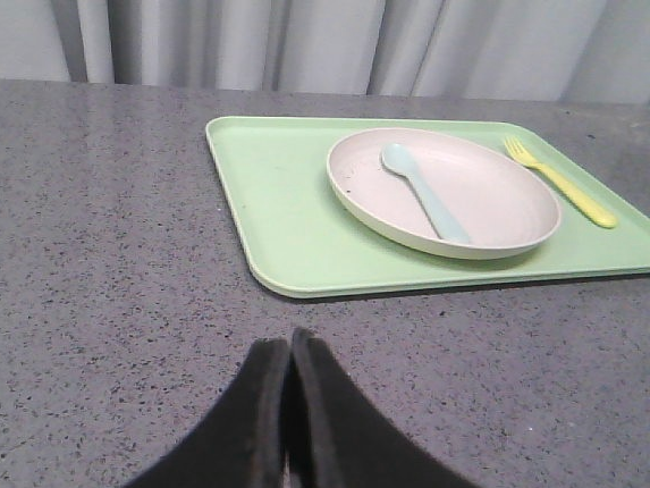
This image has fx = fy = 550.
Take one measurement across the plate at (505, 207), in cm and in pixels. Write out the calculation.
Real size ≈ 19.0 cm
Edge pixels: (327, 166), (559, 224)
Size in the image = sqrt((559 - 327)^2 + (224 - 166)^2) = 239 px
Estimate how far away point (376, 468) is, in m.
0.07
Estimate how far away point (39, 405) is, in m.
0.28
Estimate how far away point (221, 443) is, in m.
0.08
